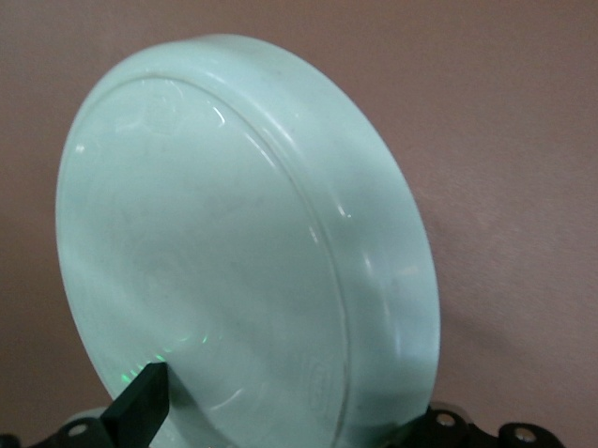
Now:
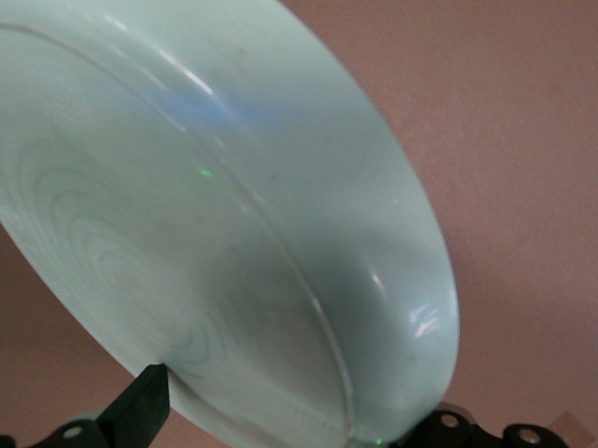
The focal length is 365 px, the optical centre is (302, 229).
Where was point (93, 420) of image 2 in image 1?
on the gripper
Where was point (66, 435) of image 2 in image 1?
on the gripper
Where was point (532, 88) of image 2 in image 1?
out of view
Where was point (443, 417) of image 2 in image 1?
on the gripper
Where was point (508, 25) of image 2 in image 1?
out of view
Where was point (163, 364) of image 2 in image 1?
on the gripper
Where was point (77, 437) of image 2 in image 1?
on the gripper
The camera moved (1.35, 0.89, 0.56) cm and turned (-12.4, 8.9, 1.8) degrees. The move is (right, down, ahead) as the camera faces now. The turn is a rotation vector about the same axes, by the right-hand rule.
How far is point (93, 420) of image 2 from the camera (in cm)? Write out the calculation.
Match in image 1: it moves with the camera, so can't triangulate
Depth by eye ≈ 10.7 cm
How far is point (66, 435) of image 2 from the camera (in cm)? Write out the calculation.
Match in image 1: it moves with the camera, so can't triangulate
Depth by eye ≈ 10.0 cm
